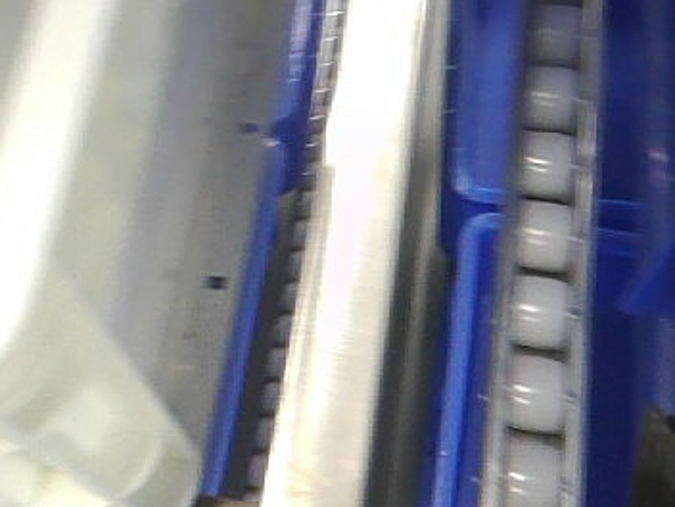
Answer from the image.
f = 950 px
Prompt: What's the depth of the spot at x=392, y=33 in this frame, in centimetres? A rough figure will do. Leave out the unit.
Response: 46

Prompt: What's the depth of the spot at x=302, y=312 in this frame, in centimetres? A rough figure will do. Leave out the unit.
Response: 41

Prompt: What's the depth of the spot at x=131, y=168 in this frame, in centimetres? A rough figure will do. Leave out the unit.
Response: 24

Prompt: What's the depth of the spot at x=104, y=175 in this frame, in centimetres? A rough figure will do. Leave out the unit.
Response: 22

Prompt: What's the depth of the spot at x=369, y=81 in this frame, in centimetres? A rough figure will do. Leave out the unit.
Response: 45

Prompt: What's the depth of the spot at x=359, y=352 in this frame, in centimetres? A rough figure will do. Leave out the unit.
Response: 40

